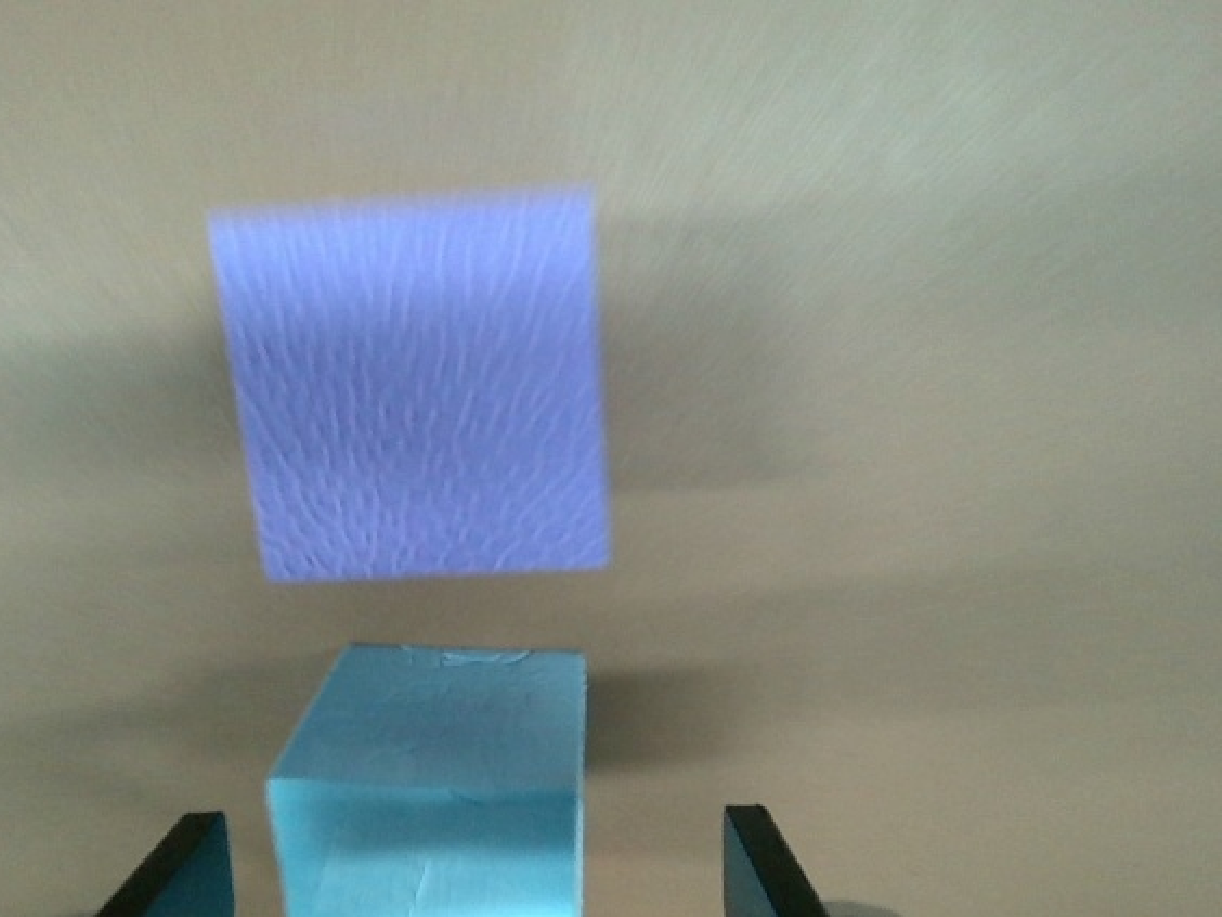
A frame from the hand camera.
### Moving the blue block at (425,785) away from the photo's centre by pushing: which side is the pusher on, left or right?
Right

### Trimming one side off the image so that the purple block at (414,363) stays in, which side goes, the right or left?
Right

### If the image centre were the origin and the x-axis pointed right, would the purple block at (414,363)'s x value be negative or positive?
Negative

